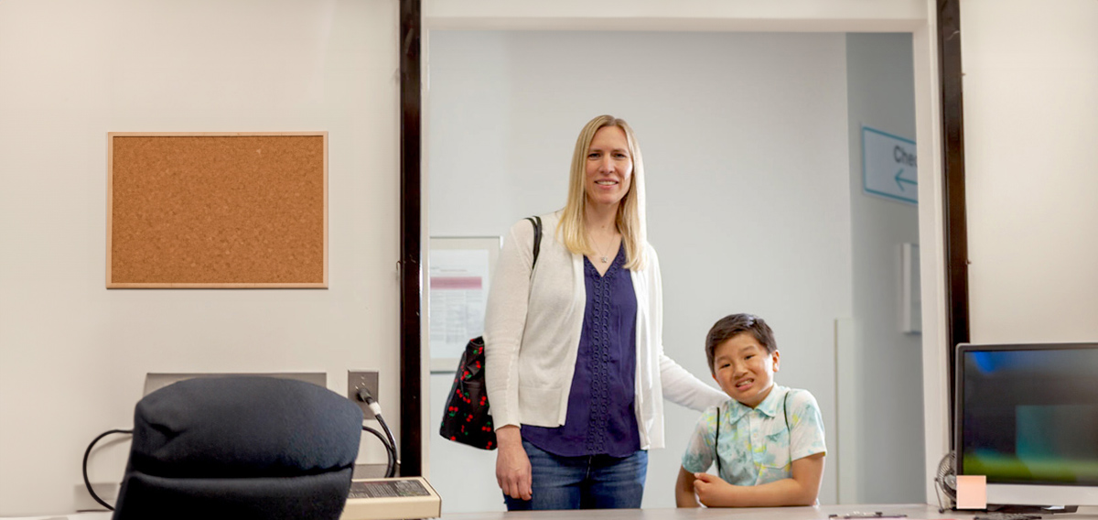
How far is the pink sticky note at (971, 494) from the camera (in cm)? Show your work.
Edges: (971, 475), (971, 509)
Actual size: about 7.9 cm
Apparent size = 509 - 475 = 34 px
Focal length: about 960 px
Distance = focal length * actual size / apparent size = 960 * 7.9 / 34 = 223.1 cm
